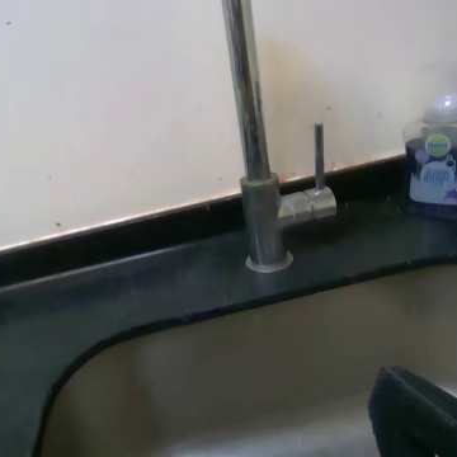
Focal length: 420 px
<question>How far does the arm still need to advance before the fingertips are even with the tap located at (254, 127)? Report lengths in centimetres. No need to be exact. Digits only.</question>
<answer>28</answer>
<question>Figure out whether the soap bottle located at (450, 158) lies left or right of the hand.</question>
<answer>right</answer>
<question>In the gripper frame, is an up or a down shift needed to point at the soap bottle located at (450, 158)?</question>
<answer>down</answer>
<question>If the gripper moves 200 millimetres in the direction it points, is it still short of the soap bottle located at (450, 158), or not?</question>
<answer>yes</answer>
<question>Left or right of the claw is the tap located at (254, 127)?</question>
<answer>right</answer>
